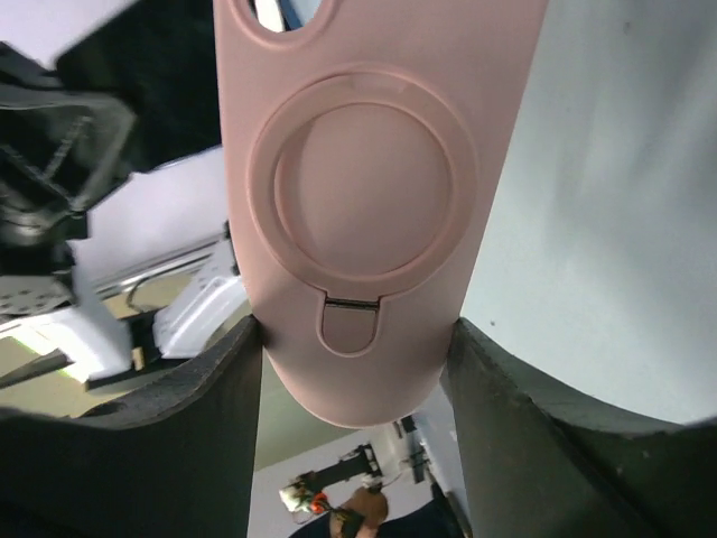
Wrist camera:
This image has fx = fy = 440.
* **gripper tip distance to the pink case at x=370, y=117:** 3.1 in
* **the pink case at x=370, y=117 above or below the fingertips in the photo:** above
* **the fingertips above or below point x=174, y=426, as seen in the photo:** above
